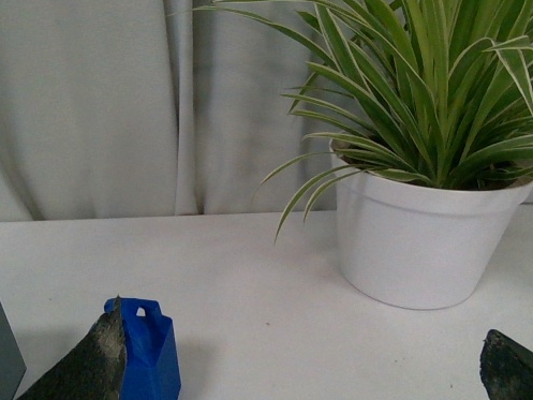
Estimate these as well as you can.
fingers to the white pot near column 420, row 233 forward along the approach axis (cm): 23.0
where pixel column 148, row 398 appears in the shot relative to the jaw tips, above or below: below
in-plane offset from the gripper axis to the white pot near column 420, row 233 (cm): right: 12.2, down: 9.7
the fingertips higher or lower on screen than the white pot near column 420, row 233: lower
